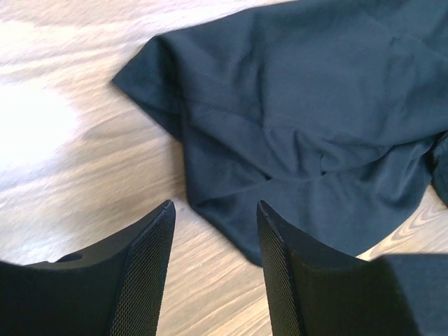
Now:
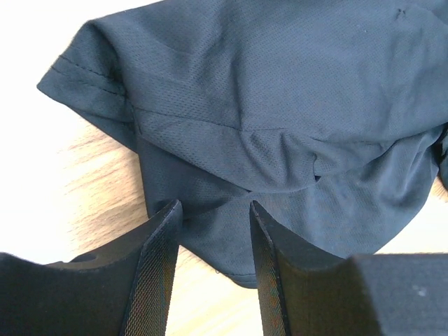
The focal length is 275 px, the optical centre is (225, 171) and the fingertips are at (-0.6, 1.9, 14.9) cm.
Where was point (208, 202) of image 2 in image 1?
[232, 186]
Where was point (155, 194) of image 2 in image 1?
[194, 174]
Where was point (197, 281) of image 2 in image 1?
[218, 256]
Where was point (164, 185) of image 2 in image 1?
[202, 166]
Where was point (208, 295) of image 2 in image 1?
[227, 270]
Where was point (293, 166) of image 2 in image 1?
[304, 160]
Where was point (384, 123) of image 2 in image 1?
[380, 130]
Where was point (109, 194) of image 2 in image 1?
[152, 173]
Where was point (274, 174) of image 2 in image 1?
[288, 164]
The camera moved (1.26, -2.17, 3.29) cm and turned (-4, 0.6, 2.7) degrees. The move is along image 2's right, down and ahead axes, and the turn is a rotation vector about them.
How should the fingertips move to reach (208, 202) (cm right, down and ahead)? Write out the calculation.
Match in image 1: (232, 186)
Lens distortion: small
Without the rotation = (232, 186) rotated by (4, -0.6, -2.7) degrees = (229, 167)
Parallax in y = 167 − 202 = -35 px
Pixels from centre = 167 − 171 = -4 px
Depth = (focal length × move down − pixels from centre × move ahead) ÷ parallax = (275 × (-2.17) − (-4) × 3.29) ÷ (-35) = (-596.75 − (-13.16)) ÷ (-35) = -583.59 ÷ (-35) = 16.7 cm
Right of the camera = (x − centre x) × depth ÷ focal length = (208 − 225) × 16.7 ÷ 275 = -1.0 cm
Down from the camera = (y − centre y) × depth ÷ focal length = (202 − 171) × 16.7 ÷ 275 = 1.9 cm
Offset = (right, down, depth) − fingertips = (-1.0, 1.9, 16.7) − (-0.6, 1.9, 14.9) = (-0.4, 0.0, 1.8) cm
Is that point where the fingertips would close? maybe
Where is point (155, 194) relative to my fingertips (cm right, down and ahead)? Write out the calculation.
Match in image 1: (194, 174)
Lens distortion: small
Without the rotation = (194, 174) rotated by (4, -0.6, -2.7) degrees = (191, 156)
Parallax in y = 156 − 194 = -38 px
Pixels from centre = 156 − 171 = -15 px
Depth = (focal length × move down − pixels from centre × move ahead) ÷ parallax = (275 × (-2.17) − (-15) × 3.29) ÷ (-38) = (-596.75 − (-49.35)) ÷ (-38) = -547.4 ÷ (-38) = 14.4 cm
Right of the camera = (x − centre x) × depth ÷ focal length = (155 − 225) × 14.4 ÷ 275 = -3.7 cm
Down from the camera = (y − centre y) × depth ÷ focal length = (194 − 171) × 14.4 ÷ 275 = 1.2 cm
Offset = (right, down, depth) − fingertips = (-3.7, 1.2, 14.4) − (-0.6, 1.9, 14.9) = (-3.1, -0.7, -0.5) cm
Is that point where the fingertips would close? maybe
